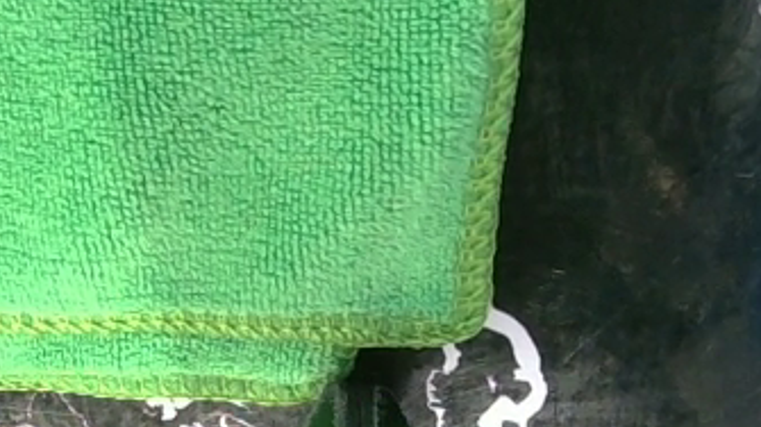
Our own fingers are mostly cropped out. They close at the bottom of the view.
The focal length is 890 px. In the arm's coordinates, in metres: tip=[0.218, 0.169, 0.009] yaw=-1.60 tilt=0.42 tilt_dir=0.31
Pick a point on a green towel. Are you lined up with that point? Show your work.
Green towel: at (80, 67)
Where the gripper would land: (359, 409)
Gap right in the picture ≈ -0.037 m
Gap up in the picture ≈ 0.058 m
Picture right, in the arm's axes = (cos(yaw), sin(yaw)) = (cos(-1.60), sin(-1.60)) = (-0.029, -1.000)
Picture up, in the arm's axes = (-sin(yaw), cos(yaw)) = (1.000, -0.029)
Move = gap right * picture right + gap up * picture up = -0.037 * (-0.029, -1.000) + 0.058 * (1.000, -0.029) = (0.059, 0.035) m
Target = tip + move = (0.218, 0.169) + (0.059, 0.035) = (0.277, 0.204) m
Distance to move = sqrt(0.059^2 + 0.035^2) = 0.069 m
Lined up (within 0.02 m)? 0.069 >= 0.02, so no
